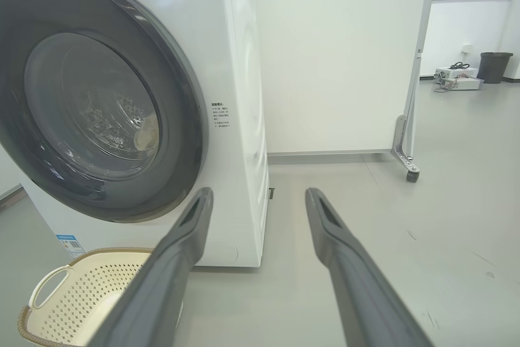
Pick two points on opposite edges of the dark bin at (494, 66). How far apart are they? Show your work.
Physical size ≈ 27.3 cm
Edge pixels: (492, 83), (497, 52)
Apparent size = √((497 − 492)² + (83 − 52)²) = 31 px
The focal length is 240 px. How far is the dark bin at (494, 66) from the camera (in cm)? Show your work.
Distance from the camera = focal length × physical size ÷ apparent size = 240 × 27.3 ÷ 31 = 211.4 cm
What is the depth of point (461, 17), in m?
2.313
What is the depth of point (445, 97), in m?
1.985
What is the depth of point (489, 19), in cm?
224.1
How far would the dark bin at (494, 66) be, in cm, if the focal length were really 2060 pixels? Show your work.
Distance from the camera = focal length × physical size ÷ apparent size = 2060 × 27.3 ÷ 31 = 1814.1 cm
